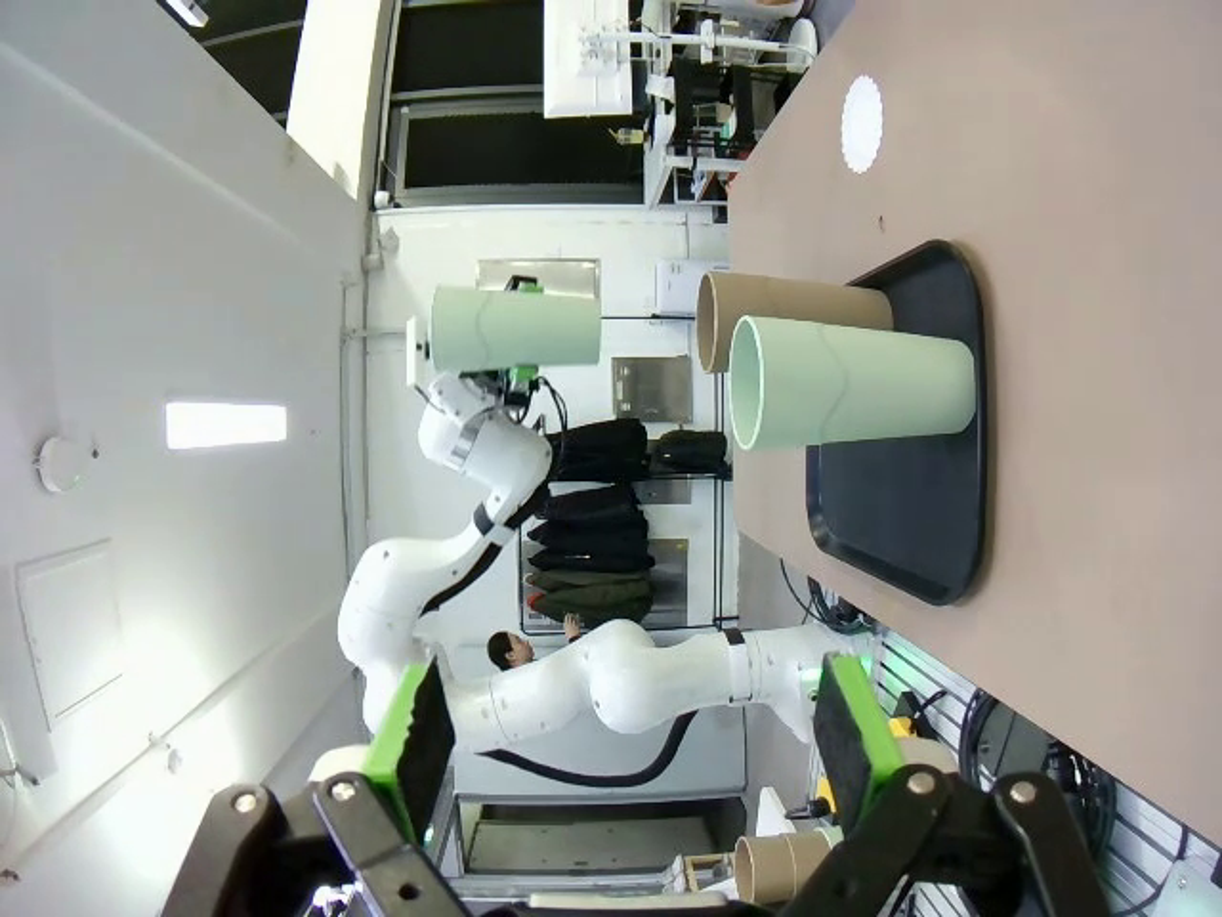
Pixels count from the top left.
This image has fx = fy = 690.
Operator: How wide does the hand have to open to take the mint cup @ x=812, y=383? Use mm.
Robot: 72 mm.
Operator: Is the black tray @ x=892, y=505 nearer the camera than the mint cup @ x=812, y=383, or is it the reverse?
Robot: The mint cup.
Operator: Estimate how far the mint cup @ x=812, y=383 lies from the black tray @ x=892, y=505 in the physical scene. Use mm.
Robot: 211 mm.
